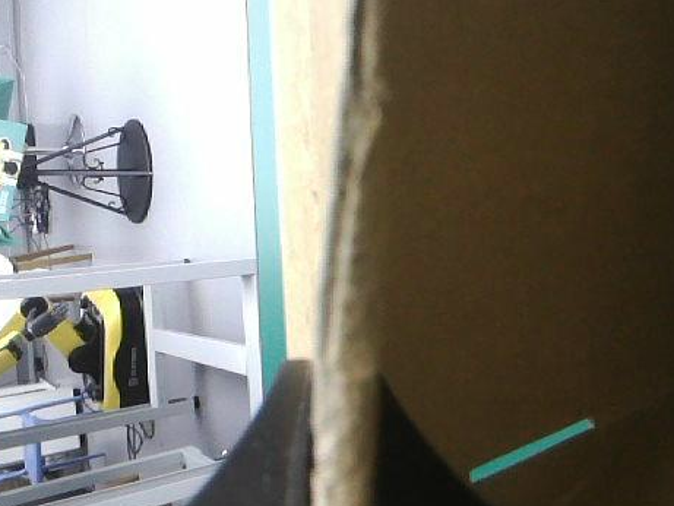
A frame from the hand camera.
The spot at pixel <192, 125> and the spot at pixel <86, 158>: how much farther off is the second one?

The extra depth of the spot at pixel <86, 158> over the spot at pixel <192, 125> is 1.22 meters.

Where along the depth axis is the spot at pixel <215, 126>, counting from the camera?

From the viewpoint of this photo, the spot at pixel <215, 126> is 2.93 meters away.

The spot at pixel <0, 184> — depth?

In this image, the depth of the spot at pixel <0, 184> is roughly 4.07 meters.

How far into the scene is the spot at pixel <72, 48>, counting from the camera?

From where the picture was taken, the spot at pixel <72, 48> is about 4.50 meters away.

Using depth, how far is the spot at pixel <215, 126> from the spot at pixel <72, 48>?

The direct distance between the spot at pixel <215, 126> and the spot at pixel <72, 48> works out to 2.11 meters.

